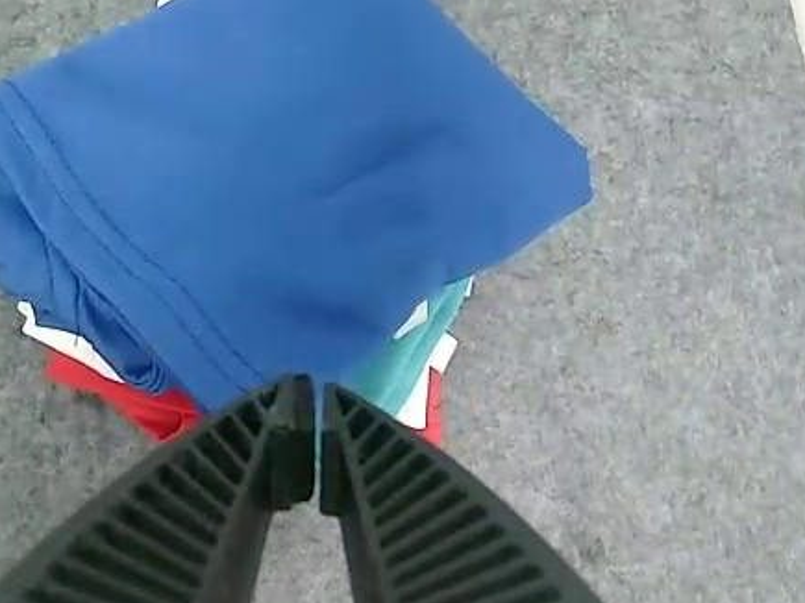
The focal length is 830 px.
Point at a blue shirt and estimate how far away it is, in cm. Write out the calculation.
Location: (280, 172)
Edges: (22, 305), (491, 63)
Size in pixels = sqrt((491 - 22)^2 + (305 - 63)^2) = 528 px
Physical size: about 17.5 cm
Distance = focal length * physical size / size in pixels = 830 * 17.5 / 528 = 27.5 cm
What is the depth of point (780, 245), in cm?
43.8
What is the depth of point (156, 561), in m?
0.090
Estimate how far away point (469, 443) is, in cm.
35.9
